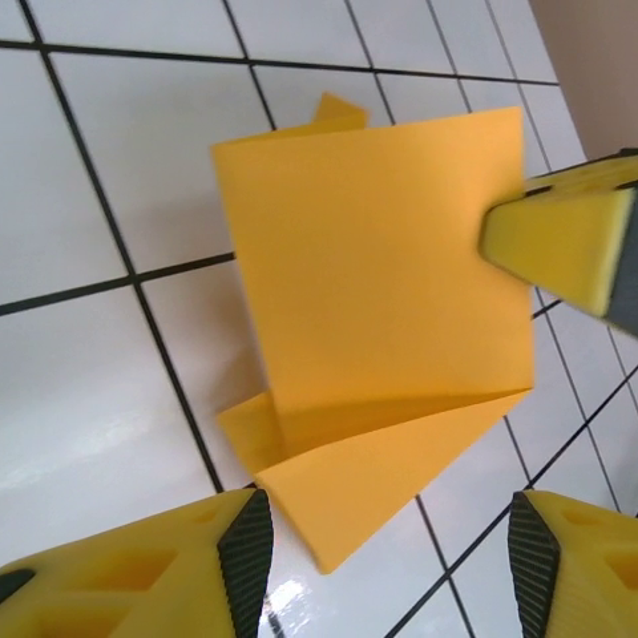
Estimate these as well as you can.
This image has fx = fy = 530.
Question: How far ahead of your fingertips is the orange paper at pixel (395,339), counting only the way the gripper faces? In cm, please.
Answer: approx. 6.7 cm

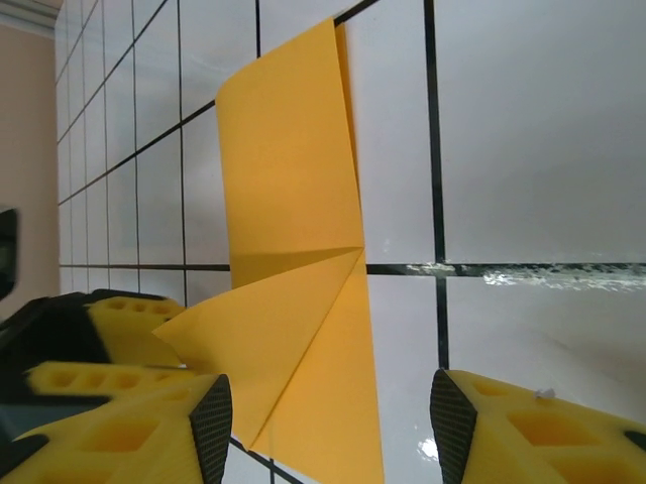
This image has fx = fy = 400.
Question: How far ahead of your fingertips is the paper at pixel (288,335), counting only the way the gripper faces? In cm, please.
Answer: approx. 7.0 cm

